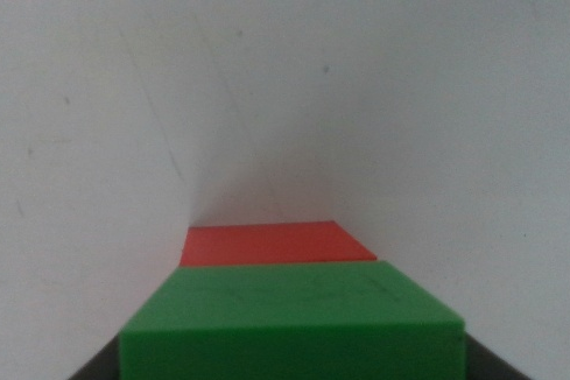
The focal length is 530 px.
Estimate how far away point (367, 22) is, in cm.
17.1
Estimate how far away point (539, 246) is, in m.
0.188
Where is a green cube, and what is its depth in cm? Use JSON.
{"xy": [303, 342], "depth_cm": 9.7}
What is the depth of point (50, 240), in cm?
17.2
